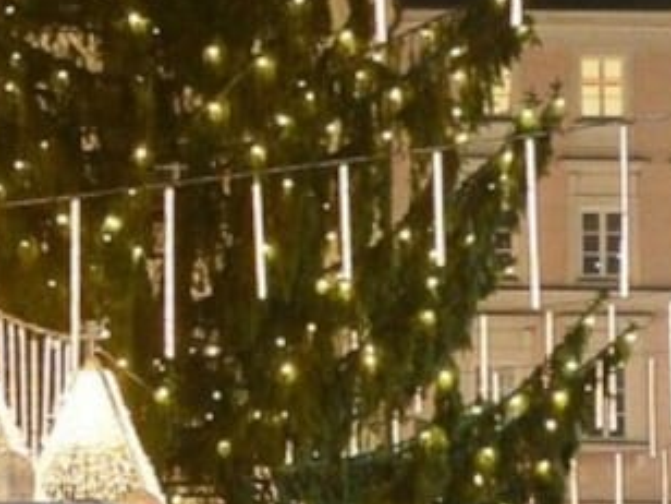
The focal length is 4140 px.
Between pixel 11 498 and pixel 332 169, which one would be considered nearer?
pixel 11 498

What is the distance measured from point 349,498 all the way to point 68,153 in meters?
5.14

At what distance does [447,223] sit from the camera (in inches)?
1910

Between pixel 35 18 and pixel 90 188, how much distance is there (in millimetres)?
2140

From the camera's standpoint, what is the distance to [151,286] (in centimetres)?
4730

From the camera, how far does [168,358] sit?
46.9 metres

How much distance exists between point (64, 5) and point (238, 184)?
3036 mm

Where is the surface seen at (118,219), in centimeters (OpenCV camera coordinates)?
(-244, -37, 4655)

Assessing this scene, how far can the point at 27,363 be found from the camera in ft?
147

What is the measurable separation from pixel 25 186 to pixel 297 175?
10.2ft

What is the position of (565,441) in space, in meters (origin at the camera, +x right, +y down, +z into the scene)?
(2.72, 2.24, 49.08)

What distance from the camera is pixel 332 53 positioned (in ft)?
156

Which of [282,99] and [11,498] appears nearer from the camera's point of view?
[11,498]

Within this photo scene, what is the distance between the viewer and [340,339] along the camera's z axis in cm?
4807

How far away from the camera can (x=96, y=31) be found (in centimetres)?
4790

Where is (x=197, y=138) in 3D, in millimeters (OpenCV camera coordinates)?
(-1565, -1283, 46828)

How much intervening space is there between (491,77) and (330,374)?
13.5ft

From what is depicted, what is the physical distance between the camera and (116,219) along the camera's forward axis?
153ft

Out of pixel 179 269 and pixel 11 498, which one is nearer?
pixel 11 498

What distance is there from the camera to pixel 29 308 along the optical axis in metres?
47.1

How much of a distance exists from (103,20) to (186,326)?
12.0 ft
